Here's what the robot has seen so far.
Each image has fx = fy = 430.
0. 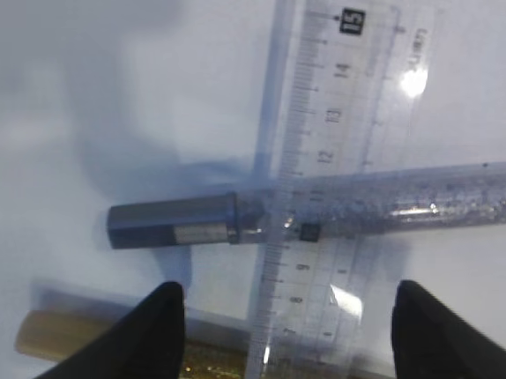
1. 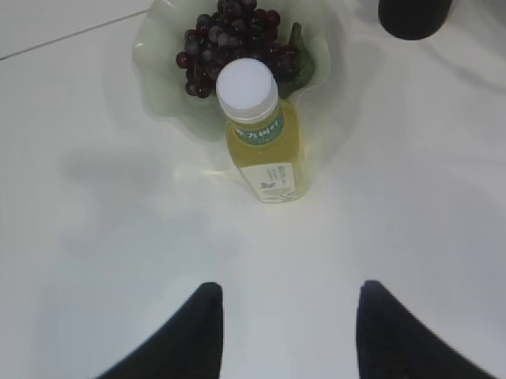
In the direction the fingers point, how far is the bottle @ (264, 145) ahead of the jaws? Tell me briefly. 0.227m forward.
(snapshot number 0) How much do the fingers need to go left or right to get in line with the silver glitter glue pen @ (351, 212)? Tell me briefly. Looks like 0.016m right.
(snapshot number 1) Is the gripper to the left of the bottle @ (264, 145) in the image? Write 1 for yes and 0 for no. 0
